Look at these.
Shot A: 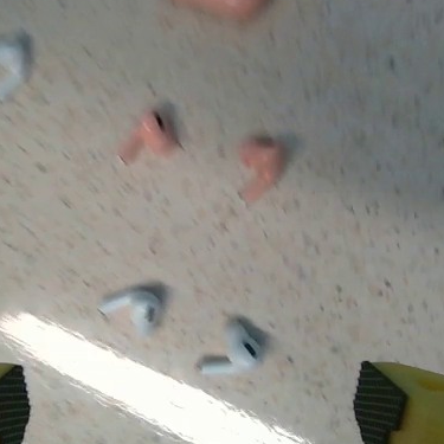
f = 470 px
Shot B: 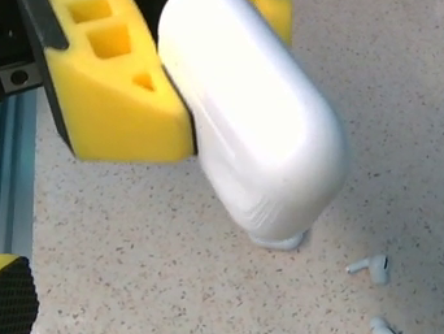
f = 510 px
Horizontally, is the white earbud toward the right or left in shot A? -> left
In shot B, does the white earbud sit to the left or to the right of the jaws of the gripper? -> right
